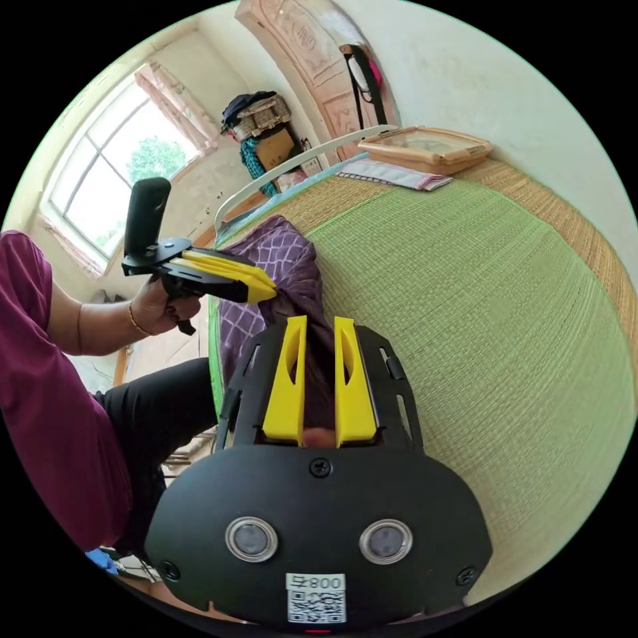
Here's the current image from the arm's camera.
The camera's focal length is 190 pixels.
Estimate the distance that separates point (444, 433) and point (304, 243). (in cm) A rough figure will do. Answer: 43
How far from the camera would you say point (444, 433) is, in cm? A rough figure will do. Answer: 19
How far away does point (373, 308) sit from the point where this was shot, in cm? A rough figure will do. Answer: 32
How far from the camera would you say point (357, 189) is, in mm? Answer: 526
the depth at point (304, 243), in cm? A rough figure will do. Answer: 39
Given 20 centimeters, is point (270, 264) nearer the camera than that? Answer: no
